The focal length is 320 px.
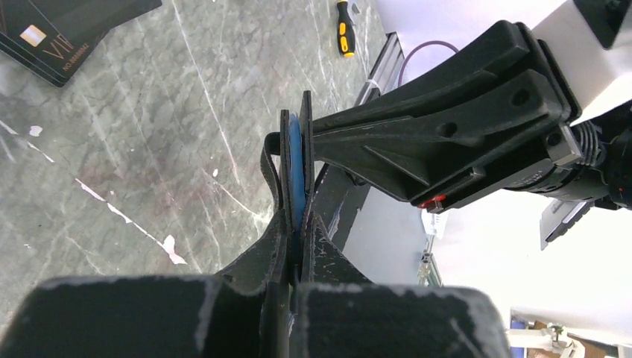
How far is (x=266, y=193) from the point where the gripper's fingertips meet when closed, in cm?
23.6

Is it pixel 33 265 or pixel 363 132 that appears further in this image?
pixel 33 265

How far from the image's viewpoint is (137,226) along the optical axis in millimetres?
257

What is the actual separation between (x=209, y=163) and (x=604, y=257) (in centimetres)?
170.2

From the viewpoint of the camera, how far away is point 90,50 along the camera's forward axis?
0.727 feet

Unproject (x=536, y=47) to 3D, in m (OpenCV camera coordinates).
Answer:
(0.104, -0.063, 0.149)

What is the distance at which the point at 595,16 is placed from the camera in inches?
5.51

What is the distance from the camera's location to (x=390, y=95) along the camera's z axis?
7.03 inches

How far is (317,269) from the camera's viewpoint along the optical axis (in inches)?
3.26

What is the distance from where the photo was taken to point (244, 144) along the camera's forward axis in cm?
35.1

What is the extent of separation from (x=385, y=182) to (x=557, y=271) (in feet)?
5.937

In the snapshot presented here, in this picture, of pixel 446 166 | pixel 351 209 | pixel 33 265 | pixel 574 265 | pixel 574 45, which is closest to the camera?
pixel 574 45

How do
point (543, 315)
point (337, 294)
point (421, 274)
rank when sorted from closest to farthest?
point (337, 294) → point (421, 274) → point (543, 315)

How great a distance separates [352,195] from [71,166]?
0.399 m

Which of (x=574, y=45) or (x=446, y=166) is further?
(x=446, y=166)

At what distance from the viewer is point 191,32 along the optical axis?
297 millimetres

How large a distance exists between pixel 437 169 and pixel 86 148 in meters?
0.239

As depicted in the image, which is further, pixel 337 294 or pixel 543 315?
pixel 543 315

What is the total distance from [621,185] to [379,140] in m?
0.138

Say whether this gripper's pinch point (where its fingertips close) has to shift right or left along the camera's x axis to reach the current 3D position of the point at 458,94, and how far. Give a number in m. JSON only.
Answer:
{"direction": "right", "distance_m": 0.079}

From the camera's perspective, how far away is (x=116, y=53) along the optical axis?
244 mm

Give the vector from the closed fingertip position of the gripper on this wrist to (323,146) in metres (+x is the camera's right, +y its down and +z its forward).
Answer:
(0.011, -0.037, 0.036)

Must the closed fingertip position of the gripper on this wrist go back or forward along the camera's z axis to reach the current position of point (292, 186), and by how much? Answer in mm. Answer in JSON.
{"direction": "back", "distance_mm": 27}

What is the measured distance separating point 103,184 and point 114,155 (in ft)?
0.077

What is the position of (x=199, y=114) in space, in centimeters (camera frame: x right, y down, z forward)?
(-11.0, -6.3, 30.5)

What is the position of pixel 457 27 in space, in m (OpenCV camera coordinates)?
(0.291, -0.314, 0.653)

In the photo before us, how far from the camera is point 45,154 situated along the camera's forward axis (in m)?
0.208
